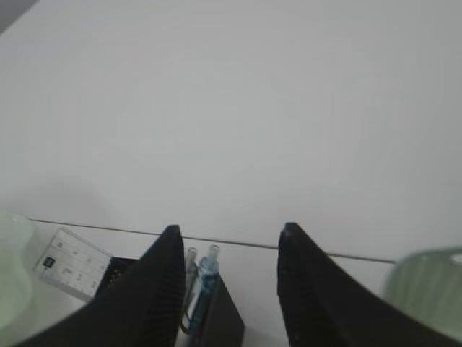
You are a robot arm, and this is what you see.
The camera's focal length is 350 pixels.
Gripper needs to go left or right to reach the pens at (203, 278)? Left.
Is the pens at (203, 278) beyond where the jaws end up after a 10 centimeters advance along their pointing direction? No.
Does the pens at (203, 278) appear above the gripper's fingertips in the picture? No.
